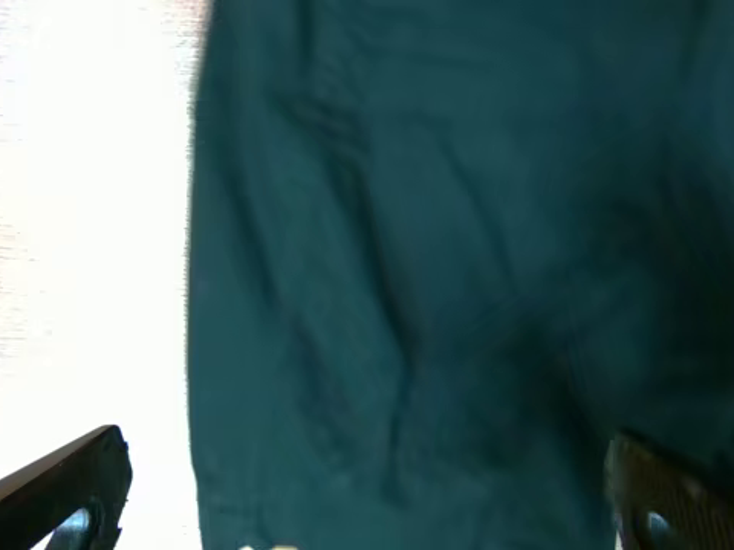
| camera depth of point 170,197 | 0.263 metres |
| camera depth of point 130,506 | 0.301 metres |
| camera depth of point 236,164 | 0.257 metres |
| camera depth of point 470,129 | 0.243 metres |
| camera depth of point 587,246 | 0.249 metres |
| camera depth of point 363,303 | 0.259 metres |
